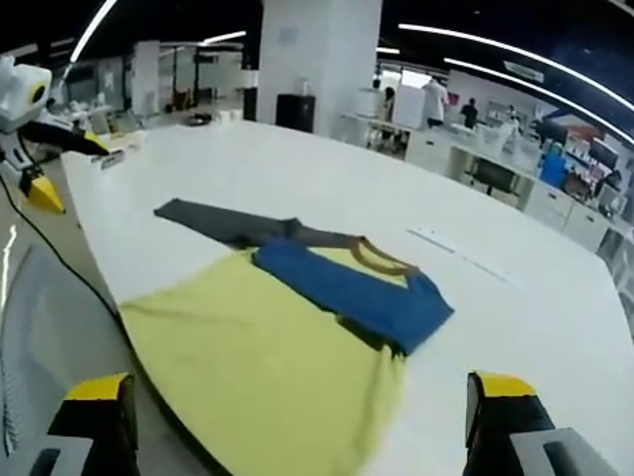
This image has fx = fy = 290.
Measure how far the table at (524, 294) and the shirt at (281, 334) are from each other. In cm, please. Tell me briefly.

About 49.9 centimeters, straight-line.

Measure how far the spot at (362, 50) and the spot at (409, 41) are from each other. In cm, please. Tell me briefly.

About 366.3 centimeters, straight-line.

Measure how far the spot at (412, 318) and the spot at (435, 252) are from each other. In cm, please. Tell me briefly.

About 23.7 centimeters, straight-line.

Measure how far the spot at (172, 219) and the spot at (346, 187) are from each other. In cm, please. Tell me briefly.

About 48.3 centimeters, straight-line.

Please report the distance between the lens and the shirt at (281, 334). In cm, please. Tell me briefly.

About 34.9 centimeters.

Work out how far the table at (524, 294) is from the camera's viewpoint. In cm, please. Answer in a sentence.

It's 47.7 centimeters away.

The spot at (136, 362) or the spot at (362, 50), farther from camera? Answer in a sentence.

The spot at (362, 50) is deeper.

